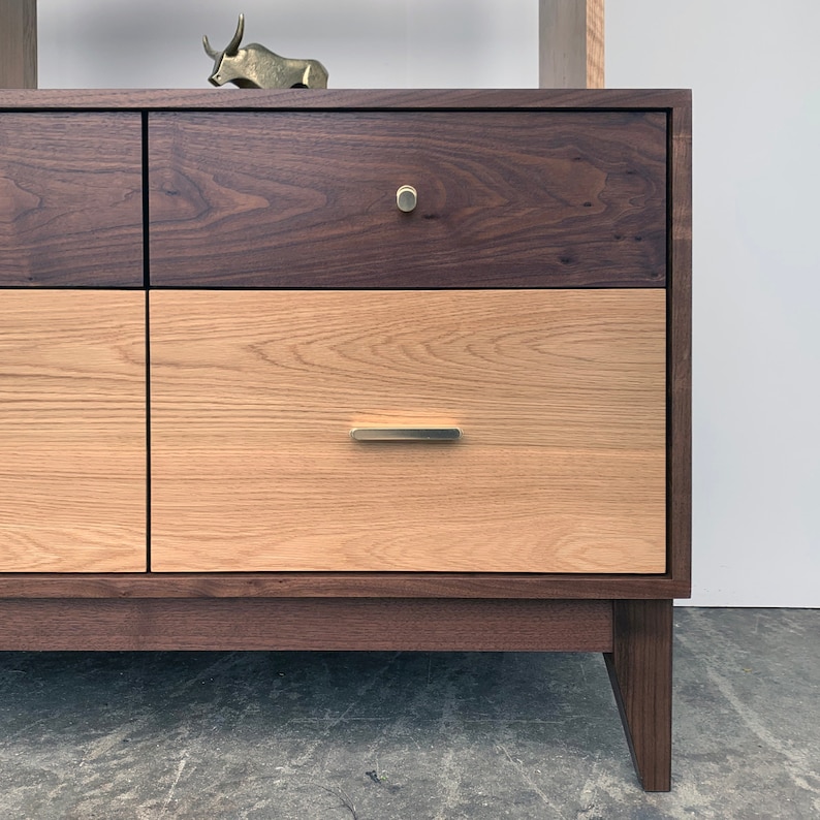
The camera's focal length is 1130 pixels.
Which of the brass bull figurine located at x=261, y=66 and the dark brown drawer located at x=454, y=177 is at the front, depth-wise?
The dark brown drawer.
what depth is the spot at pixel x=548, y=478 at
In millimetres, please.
Around 1171 mm.
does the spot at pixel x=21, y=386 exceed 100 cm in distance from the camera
Yes.
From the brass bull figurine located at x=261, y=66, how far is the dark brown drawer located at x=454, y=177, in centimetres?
Around 38.0 cm.
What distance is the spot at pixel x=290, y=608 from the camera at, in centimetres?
Around 120.3 cm.
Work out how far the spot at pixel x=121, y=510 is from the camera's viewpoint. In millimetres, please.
Around 1181 mm.
